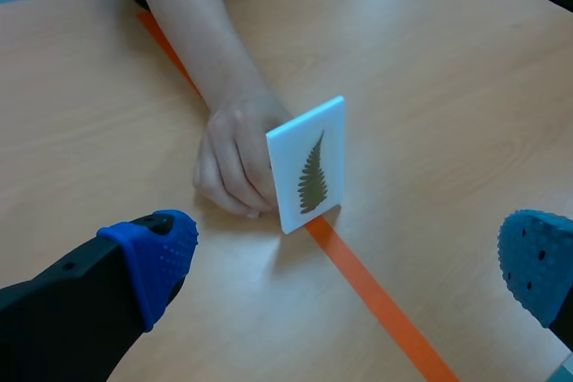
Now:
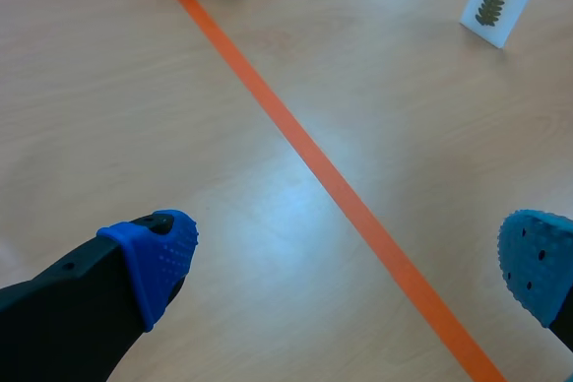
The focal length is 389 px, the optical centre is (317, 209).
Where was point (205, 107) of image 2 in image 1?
[187, 149]
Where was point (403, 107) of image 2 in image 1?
[374, 140]
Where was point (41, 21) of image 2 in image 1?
[31, 72]
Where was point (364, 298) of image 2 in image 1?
[340, 327]
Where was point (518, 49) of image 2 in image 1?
[482, 79]
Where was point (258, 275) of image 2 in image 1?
[239, 309]
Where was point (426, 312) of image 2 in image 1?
[399, 337]
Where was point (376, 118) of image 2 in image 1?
[349, 152]
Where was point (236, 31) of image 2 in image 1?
hidden
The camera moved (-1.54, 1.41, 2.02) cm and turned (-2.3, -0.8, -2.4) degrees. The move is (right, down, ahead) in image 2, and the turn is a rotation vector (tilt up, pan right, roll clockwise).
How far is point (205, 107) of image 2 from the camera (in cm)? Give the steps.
In image 1: (187, 149)
Lens distortion: small
With the camera's turn undone = (187, 149) rotated by (2.3, 0.8, 2.4) degrees = (195, 128)
Disparity in y = 128 - 107 = 21 px
Pixels from centre = 128 - 209 = -81 px
Depth = (focal length · move down - pixels from centre · move ahead) / disparity = (389 · 1.41 - (-81) · 2.02) / 21 = (548.49 - (-163.62)) / 21 = 712.11 / 21 = 33.9 cm
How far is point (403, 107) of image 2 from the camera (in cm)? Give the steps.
In image 1: (374, 140)
Lens distortion: small
With the camera's turn undone = (374, 140) rotated by (2.3, 0.8, 2.4) degrees = (383, 126)
Disparity in x = 383 - 403 = -20 px
Pixels from centre = 383 - 317 = 66 px
Depth = (focal length · move right - pixels from centre · move ahead) / disparity = (389 · (-1.54) - 66 · 2.02) / (-20) = (-599.06 - 133.32) / (-20) = -732.38 / (-20) = 36.6 cm
